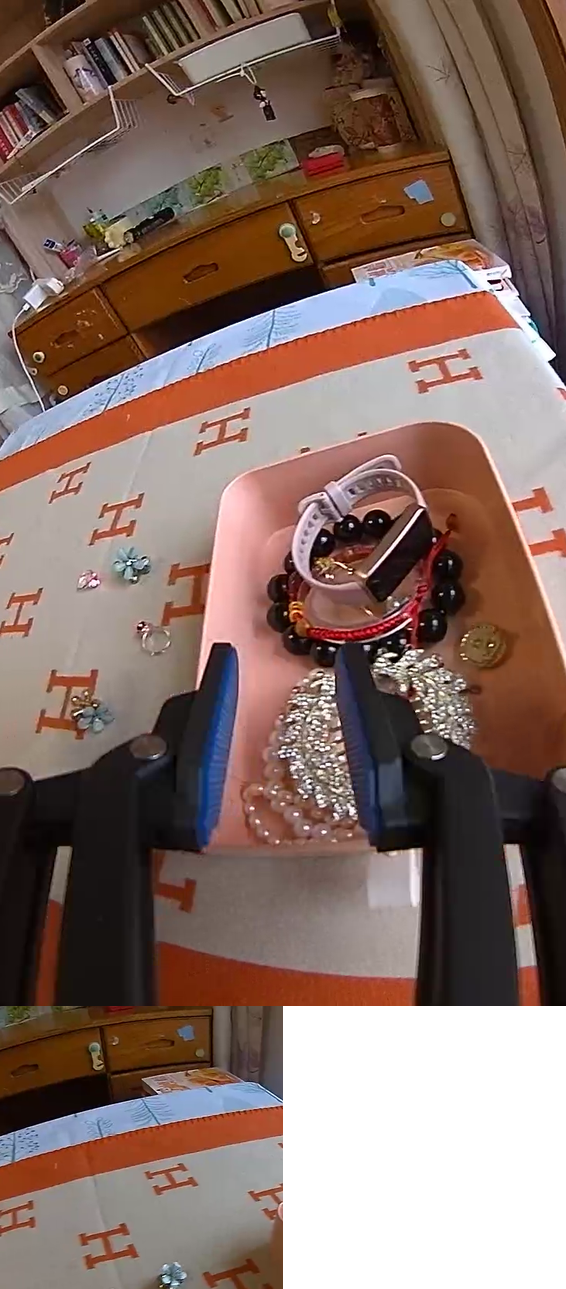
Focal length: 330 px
In this picture, how far from the camera is the blanket near <62, 1256>?
a. 10.7 in
b. 5.6 in
c. 20.6 in
d. 39.5 in
a. 10.7 in
Which of the two, the blue flower brooch near <171, 1276> or the wooden desk near <62, 1061>, is further from the camera?
a. the wooden desk
b. the blue flower brooch
a. the wooden desk
What's the range from the camera to the point at <198, 1240>?
a. 22.6 in
b. 10.7 in
b. 10.7 in
